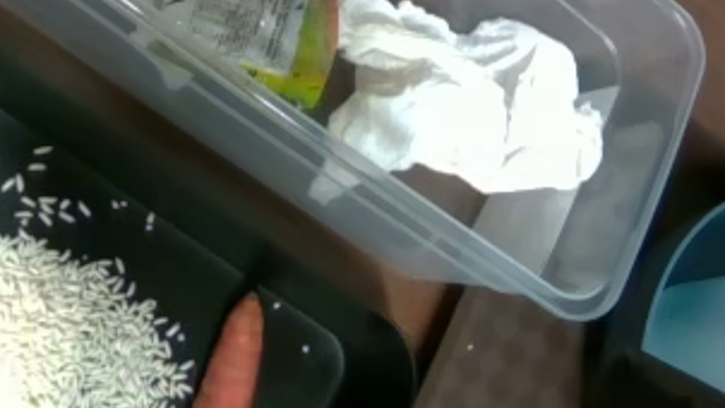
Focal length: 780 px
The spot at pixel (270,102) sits 24 centimeters from the camera.
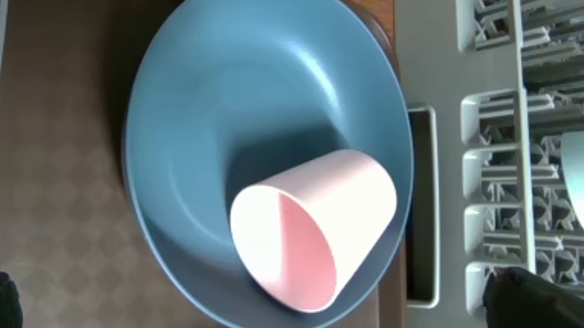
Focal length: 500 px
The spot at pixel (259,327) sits 26 centimeters from the camera.
